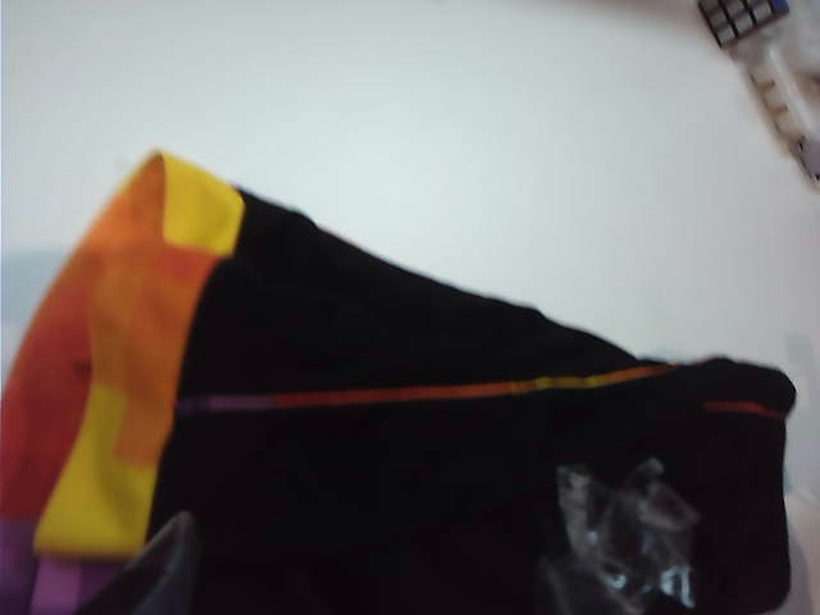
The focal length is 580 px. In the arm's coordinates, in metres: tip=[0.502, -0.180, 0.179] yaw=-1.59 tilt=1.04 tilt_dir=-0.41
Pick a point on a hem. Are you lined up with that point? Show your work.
Hem: at (117, 386)
Going straight down, the gripper lands at: (166, 551)
Offset right in the image ≈ -0.029 m
Offset up in the image ≈ 0.049 m
Image right, in the arm's axes = (cos(yaw), sin(yaw)) = (cos(-1.59), sin(-1.59)) = (-0.019, -1.000)
Image up, in the arm's axes = (-sin(yaw), cos(yaw)) = (1.000, -0.019)
Move = offset right × image right + offset up × image up = -0.029 × (-0.019, -1.000) + 0.049 × (1.000, -0.019) = (0.050, 0.028) m
Goal = tip + move = (0.502, -0.180) + (0.050, 0.028) = (0.552, -0.152) m
Distance to move = √(0.050² + 0.028²) = 0.057 m
Lined up (within 0.02 m)? 0.057 ≥ 0.02, so no
